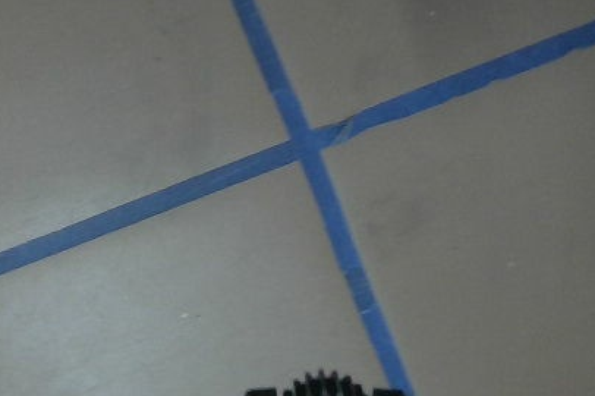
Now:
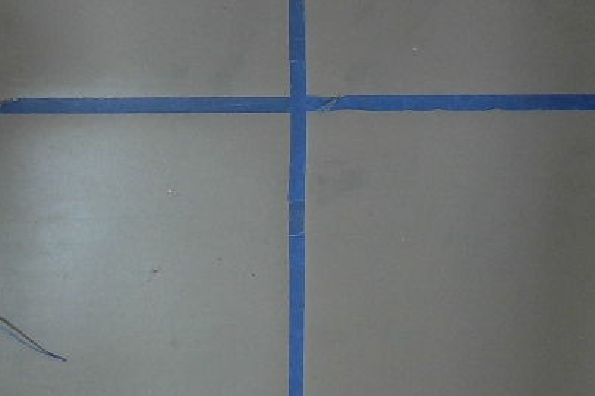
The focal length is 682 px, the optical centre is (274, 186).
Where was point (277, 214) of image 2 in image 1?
[333, 294]
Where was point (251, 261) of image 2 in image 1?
[322, 363]
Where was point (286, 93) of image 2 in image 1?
[283, 136]
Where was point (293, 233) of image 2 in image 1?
[363, 309]
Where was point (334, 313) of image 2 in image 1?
[455, 388]
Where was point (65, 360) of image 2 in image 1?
out of view
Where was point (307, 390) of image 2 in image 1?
out of view
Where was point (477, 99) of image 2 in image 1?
[542, 45]
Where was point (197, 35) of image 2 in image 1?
[139, 109]
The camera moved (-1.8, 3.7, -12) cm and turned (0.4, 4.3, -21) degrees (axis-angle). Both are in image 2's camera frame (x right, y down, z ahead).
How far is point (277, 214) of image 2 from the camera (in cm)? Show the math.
Match in image 1: (333, 294)
Lens distortion: small
Corrected for the turn = (333, 294) rotated by (-0.4, -4.3, 21) degrees = (239, 303)
Disparity in y = 303 - 214 = 89 px
Pixels from centre = 303 - 186 = 117 px
Depth = (focal length * move down - pixels from centre * move ahead) / disparity = (682 * 3.7 - 117 * (-12)) / 89 = (2523.4 - (-1404)) / 89 = 3927.4 / 89 = 44.1 cm
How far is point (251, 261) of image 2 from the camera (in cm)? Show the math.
Match in image 1: (322, 363)
Lens distortion: small
Corrected for the turn = (322, 363) rotated by (-0.4, -4.3, 21) degrees = (204, 364)
Disparity in y = 364 - 261 = 103 px
Pixels from centre = 364 - 186 = 178 px
Depth = (focal length * move down - pixels from centre * move ahead) / disparity = (682 * 3.7 - 178 * (-12)) / 103 = (2523.4 - (-2136)) / 103 = 4659.4 / 103 = 45.2 cm
